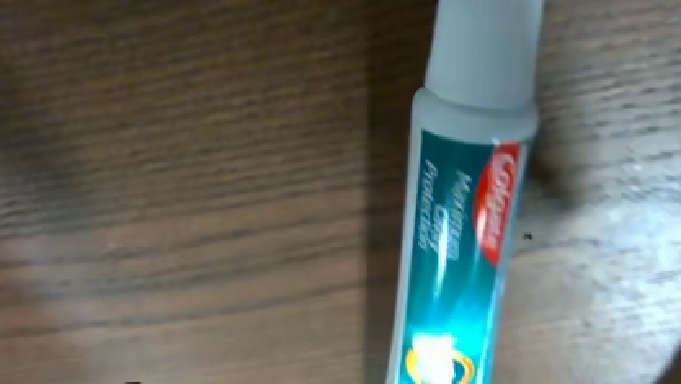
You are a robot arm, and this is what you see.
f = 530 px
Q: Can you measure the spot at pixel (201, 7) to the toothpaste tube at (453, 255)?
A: They're about 7 cm apart.
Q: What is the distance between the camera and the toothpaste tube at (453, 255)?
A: About 9 cm from the camera.
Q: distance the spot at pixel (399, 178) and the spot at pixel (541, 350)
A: 6 cm
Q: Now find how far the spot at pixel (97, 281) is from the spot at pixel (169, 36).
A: Looks like 6 cm.
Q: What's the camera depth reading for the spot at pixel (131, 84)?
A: 11 cm.
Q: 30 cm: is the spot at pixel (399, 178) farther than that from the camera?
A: No.
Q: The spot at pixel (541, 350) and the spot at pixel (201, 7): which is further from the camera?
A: The more distant is the spot at pixel (541, 350).
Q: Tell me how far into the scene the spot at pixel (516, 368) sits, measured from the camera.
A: Depth: 13 cm.
